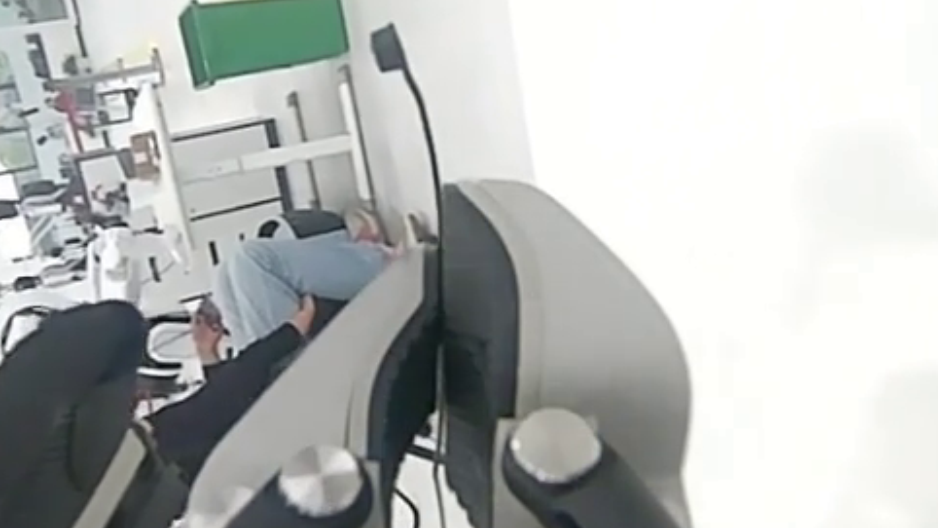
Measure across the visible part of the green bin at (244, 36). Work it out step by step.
Physical span: about 46.5 cm
Edges: (186, 47), (343, 13)
Apparent span = sqrt((343 - 186)^2 + (47 - 13)^2) = 161 px
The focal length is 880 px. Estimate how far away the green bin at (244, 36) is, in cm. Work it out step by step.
Depth = focal length * physical span / apparent span = 880 * 46.5 / 161 = 254.2 cm
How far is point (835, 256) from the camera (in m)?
0.310
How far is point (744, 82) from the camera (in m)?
0.332
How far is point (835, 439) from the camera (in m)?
0.330
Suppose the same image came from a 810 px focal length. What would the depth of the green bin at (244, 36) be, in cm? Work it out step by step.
Depth = focal length * physical span / apparent span = 810 * 46.5 / 161 = 233.9 cm
